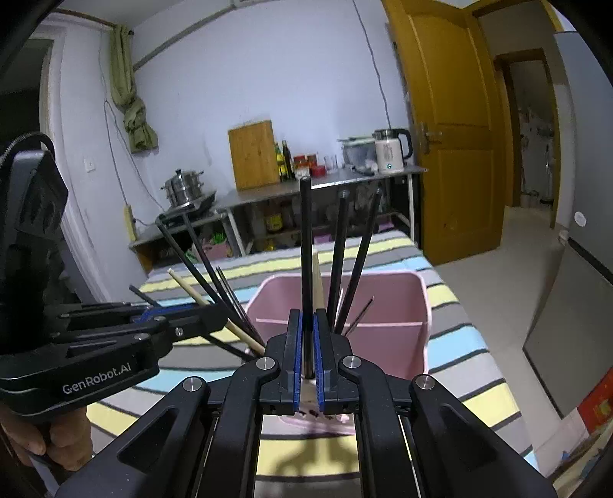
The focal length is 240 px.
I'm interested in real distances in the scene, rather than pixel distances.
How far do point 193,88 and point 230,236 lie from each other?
1.15 metres

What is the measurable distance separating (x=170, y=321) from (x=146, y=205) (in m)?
1.73

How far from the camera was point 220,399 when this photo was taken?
6.3 centimetres

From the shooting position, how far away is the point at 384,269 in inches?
17.28

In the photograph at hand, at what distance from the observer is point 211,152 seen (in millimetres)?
1448

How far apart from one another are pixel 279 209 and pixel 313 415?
1428 mm

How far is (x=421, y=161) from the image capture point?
117.1 cm

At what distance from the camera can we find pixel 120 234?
3.697 feet

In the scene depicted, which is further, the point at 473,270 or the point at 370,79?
the point at 473,270

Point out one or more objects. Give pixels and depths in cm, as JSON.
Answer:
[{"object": "knotted green curtain", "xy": [132, 111], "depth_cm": 108.6}]

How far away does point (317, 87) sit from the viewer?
1.27m

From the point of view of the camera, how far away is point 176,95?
4.001ft

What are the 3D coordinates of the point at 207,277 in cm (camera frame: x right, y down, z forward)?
(-24.8, 5.3, 56.5)

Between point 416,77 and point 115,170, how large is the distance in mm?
1920

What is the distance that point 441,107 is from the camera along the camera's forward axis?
3.317ft

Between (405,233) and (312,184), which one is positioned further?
(405,233)

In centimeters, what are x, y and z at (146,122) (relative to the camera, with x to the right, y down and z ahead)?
(-119.3, -101.1, 126.5)

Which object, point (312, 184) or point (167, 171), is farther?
point (167, 171)
